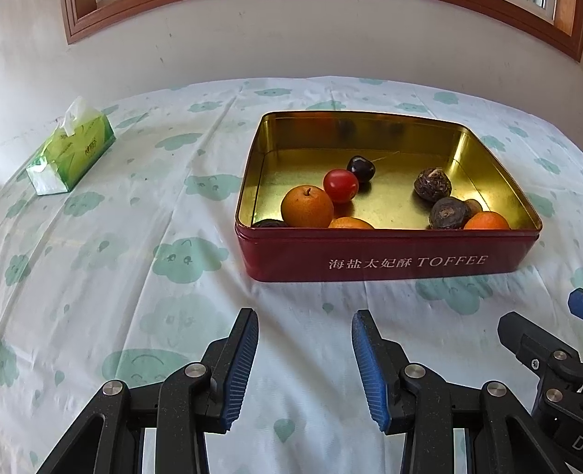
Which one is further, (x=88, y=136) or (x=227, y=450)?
(x=88, y=136)

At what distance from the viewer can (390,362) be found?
0.261 feet

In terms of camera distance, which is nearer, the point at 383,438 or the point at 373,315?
the point at 383,438

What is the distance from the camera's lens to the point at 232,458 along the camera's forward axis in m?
0.12

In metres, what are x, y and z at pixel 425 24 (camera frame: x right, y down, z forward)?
(0.312, -0.512, 0.482)

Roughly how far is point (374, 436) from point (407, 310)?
3.50 inches

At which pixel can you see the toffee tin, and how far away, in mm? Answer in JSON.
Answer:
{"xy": [388, 260], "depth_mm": 180}

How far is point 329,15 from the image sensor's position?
50.8 centimetres

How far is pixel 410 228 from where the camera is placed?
231mm

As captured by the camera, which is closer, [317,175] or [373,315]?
[373,315]

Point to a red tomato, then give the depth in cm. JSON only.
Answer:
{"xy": [340, 185], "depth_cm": 23.9}

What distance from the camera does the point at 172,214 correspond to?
25.5cm

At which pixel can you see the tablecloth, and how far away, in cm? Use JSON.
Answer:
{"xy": [117, 281], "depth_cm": 20.3}

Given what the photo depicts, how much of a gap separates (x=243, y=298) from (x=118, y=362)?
0.341 ft

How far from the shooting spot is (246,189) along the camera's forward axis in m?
0.20

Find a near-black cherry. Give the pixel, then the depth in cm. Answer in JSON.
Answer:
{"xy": [361, 169], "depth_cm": 26.1}

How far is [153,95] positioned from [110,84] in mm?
307

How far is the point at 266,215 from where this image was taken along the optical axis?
0.25 meters

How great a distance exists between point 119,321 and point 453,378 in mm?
235

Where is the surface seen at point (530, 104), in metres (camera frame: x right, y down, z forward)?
(0.695, -0.397, 0.544)

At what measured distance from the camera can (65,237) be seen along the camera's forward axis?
0.795 feet
